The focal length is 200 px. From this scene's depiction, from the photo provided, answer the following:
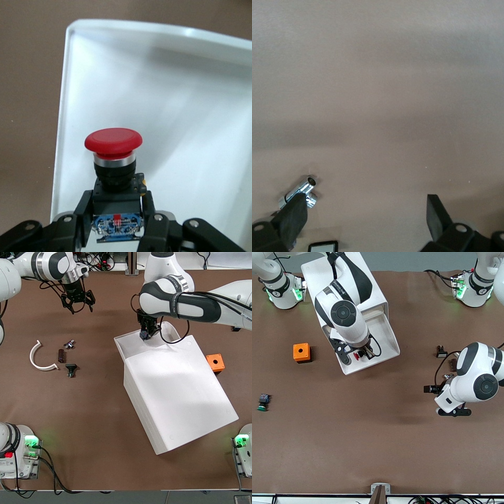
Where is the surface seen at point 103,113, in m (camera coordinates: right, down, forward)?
(-0.020, -0.011, 0.176)

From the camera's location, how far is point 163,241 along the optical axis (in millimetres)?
88

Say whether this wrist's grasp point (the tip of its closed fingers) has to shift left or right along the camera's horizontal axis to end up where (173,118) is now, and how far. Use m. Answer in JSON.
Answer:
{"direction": "right", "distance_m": 0.052}

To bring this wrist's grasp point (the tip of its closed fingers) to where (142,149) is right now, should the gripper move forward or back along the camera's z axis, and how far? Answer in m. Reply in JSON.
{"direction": "forward", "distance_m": 0.040}

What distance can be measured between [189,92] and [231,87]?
0.038 meters

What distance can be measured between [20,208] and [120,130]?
1.040 ft

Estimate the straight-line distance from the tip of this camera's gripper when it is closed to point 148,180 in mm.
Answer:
61

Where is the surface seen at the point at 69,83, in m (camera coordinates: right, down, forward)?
(-0.044, -0.033, 0.158)

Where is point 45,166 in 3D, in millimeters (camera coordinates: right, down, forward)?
(-136, 69, 346)

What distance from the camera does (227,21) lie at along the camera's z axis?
30.6 centimetres

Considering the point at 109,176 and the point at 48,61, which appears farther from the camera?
the point at 48,61

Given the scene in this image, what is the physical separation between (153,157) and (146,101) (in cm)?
6.0

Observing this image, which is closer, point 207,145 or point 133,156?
point 133,156

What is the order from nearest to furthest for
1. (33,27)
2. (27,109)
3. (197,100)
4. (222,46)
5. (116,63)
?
(222,46), (116,63), (197,100), (33,27), (27,109)

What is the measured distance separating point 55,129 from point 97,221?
0.732 ft

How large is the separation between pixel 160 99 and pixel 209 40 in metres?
0.080

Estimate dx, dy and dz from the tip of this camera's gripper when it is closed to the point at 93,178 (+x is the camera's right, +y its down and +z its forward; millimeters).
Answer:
(-24, -11, 28)

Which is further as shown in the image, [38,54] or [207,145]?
[38,54]

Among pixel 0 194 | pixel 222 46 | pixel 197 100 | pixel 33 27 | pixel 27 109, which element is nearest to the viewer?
pixel 222 46

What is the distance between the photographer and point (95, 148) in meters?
0.130

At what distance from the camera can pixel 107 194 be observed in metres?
0.134

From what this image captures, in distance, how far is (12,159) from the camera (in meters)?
0.336

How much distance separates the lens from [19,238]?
0.099 metres

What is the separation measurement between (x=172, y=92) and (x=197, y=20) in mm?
186

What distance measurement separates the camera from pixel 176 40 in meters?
0.125

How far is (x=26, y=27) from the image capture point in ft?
0.930

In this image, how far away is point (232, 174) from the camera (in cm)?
20.3
